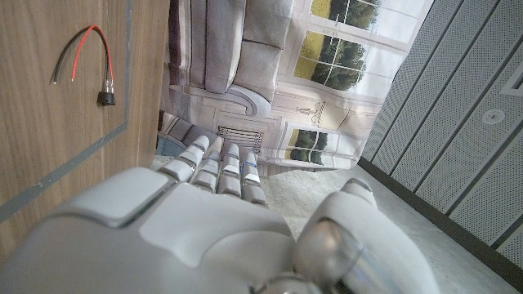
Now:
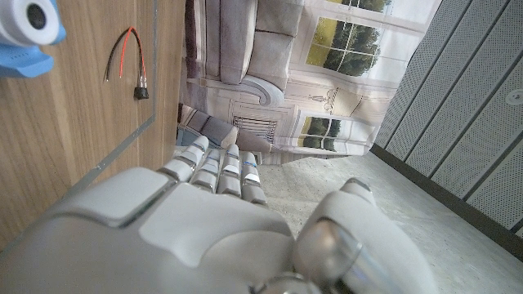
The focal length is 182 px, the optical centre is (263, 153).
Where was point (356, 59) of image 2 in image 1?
[343, 73]
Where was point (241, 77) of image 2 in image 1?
[227, 87]
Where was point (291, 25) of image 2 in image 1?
[278, 37]
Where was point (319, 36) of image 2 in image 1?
[306, 49]
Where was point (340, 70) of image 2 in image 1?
[327, 84]
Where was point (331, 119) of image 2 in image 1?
[318, 132]
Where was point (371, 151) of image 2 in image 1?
[358, 164]
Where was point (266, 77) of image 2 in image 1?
[253, 88]
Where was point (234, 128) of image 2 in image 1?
[219, 138]
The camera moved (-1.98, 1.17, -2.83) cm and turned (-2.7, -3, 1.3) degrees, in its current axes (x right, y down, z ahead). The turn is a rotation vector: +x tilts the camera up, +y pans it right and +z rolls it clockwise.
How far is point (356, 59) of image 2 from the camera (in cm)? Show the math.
Same point in image 1: (343, 73)
Lens distortion: small, but non-square pixels can throw off triangulation
Depth by eye ≈ 67.9 cm
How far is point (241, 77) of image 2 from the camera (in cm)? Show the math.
Same point in image 1: (227, 87)
Lens distortion: small, but non-square pixels can throw off triangulation
Depth by eye ≈ 68.6 cm
